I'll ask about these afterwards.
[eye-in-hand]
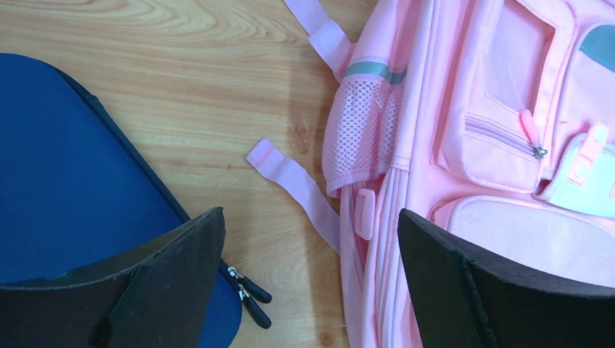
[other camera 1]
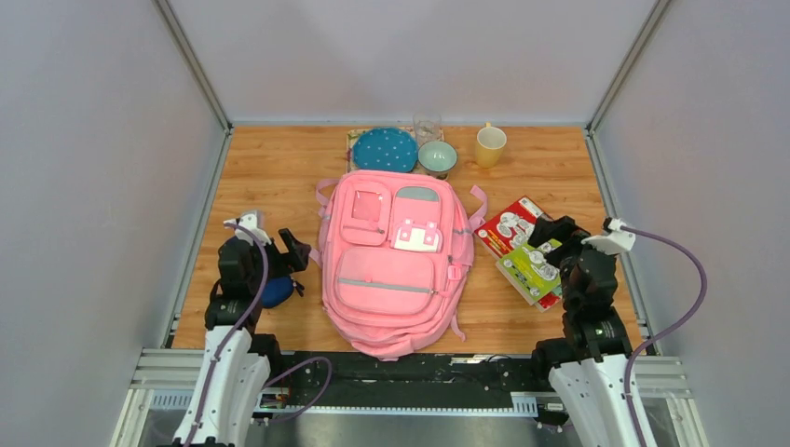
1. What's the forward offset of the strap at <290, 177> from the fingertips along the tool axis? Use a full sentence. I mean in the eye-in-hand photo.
In the gripper's forward direction, the gap from the tips to the strap at <290, 177> measures 8.2 cm.
